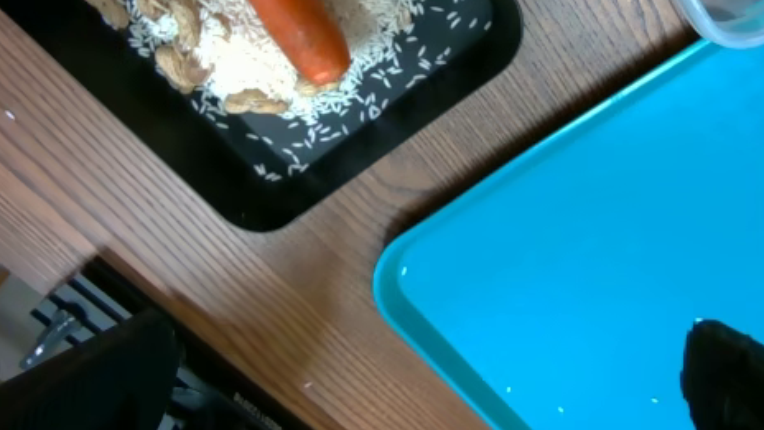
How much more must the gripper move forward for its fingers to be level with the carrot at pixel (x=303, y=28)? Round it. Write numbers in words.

seventeen centimetres

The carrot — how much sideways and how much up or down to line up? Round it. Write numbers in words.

left by six centimetres, up by one centimetre

